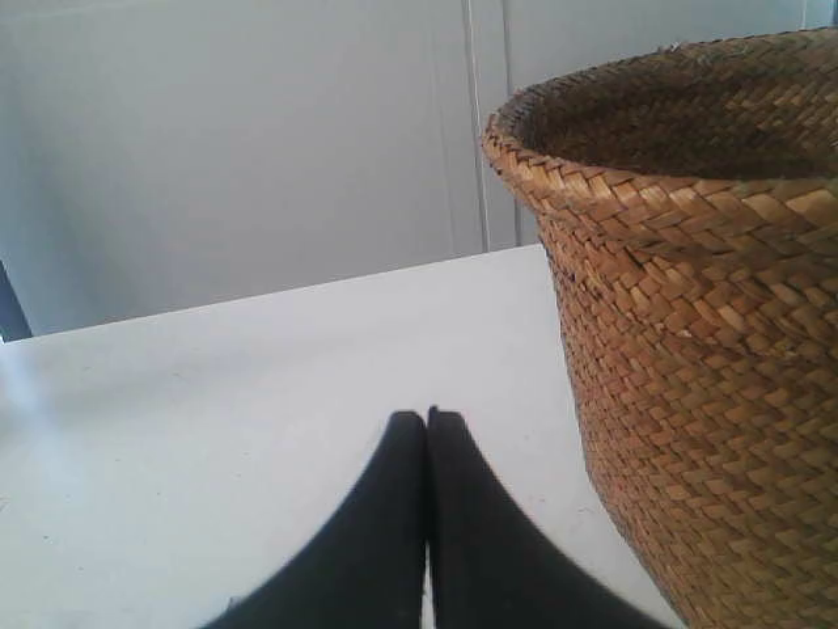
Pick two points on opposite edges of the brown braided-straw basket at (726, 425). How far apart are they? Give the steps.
Physical size: about 26.8 cm
Opposite edges: (660, 53), (660, 586)
Size in the image = 586 - 53 = 533 px
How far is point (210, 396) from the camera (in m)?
0.558
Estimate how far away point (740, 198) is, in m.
0.151
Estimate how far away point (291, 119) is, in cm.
108.3
